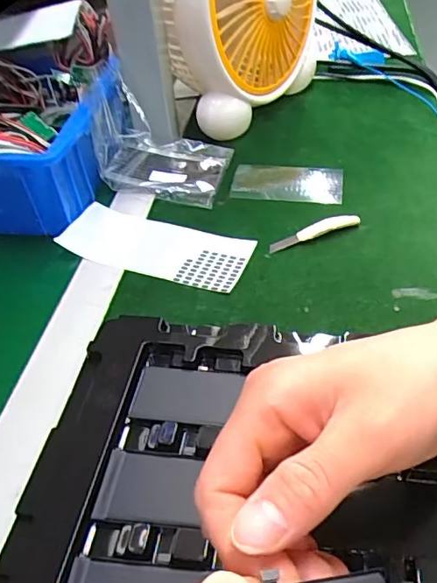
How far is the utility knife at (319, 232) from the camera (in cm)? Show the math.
Edge pixels: (269, 245), (358, 216)
Real size across the view ≈ 8.2 cm
Size in pixels = √((358 − 269)² + (245 − 216)²) = 94 px
Focal length ≈ 510 px
Depth = focal length × real size ÷ size in pixels = 510 × 8.2 ÷ 94 = 44.5 cm
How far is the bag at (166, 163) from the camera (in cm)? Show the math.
Edge pixels: (89, 94), (216, 193)
Real size across the view ≈ 15.6 cm
Size in pixels = √((216 − 89)² + (193 − 94)²) = 161 px
Depth = focal length × real size ÷ size in pixels = 510 × 15.6 ÷ 161 = 49.4 cm
